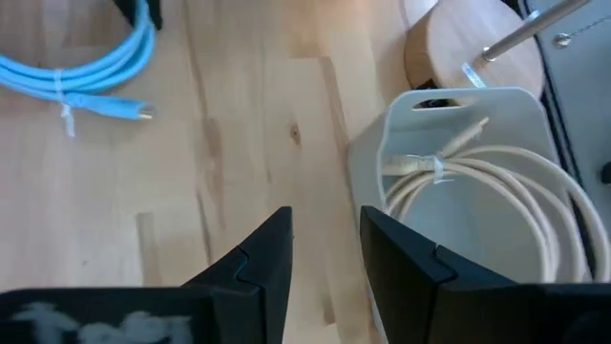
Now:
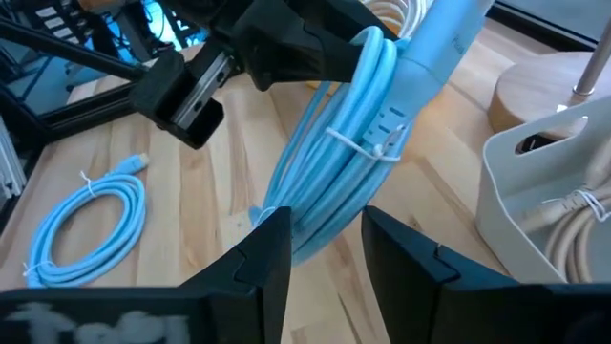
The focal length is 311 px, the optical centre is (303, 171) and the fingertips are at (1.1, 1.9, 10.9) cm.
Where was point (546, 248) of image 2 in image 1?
[388, 191]
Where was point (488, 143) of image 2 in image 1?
[398, 99]
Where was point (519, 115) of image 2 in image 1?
[432, 56]
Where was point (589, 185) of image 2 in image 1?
[444, 153]
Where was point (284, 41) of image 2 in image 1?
out of view
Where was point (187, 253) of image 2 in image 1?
out of view
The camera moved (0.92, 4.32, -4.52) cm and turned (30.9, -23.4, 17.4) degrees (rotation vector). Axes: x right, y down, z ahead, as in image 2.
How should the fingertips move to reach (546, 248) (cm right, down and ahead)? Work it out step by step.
In image 1: (388, 191)
Lens distortion: small
Without the rotation = (388, 191) rotated by (-30.9, 23.4, -17.4) degrees = (630, 349)
Disparity in y = 349 - 248 = 101 px
Pixels from centre = 349 - 171 = 178 px
Depth = (focal length · move down - pixels from centre · move ahead) / disparity = (311 · 4.32 - 178 · (-4.52)) / 101 = (1343.52 - (-804.56)) / 101 = 2148.08 / 101 = 21.3 cm
Right of the camera ≈ 16.9 cm
Down from the camera ≈ 5.4 cm
From the fingertips = (right, down, depth) - fingertips = (16.9, 5.4, 21.3) - (1.1, 1.9, 10.9) = (15.8, 3.5, 10.4) cm
Would the fingertips close on that exact spot? no
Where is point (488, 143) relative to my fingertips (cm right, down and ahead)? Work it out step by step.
In image 1: (398, 99)
Lens distortion: small
Without the rotation = (398, 99) rotated by (-30.9, 23.4, -17.4) degrees = (560, 219)
Disparity in y = 219 - 143 = 76 px
Pixels from centre = 219 - 171 = 48 px
Depth = (focal length · move down - pixels from centre · move ahead) / disparity = (311 · 4.32 - 48 · (-4.52)) / 76 = (1343.52 - (-216.96)) / 76 = 1560.48 / 76 = 20.5 cm
Right of the camera = (x - centre x) · depth / focal length = (488 - 303) · 20.5 / 311 = 12.2 cm
Down from the camera = (y - centre y) · depth / focal length = (143 - 171) · 20.5 / 311 = -1.8 cm
From the fingertips = (right, down, depth) - fingertips = (12.2, -1.8, 20.5) - (1.1, 1.9, 10.9) = (11.1, -3.7, 9.6) cm
Would the fingertips close on that exact spot? no
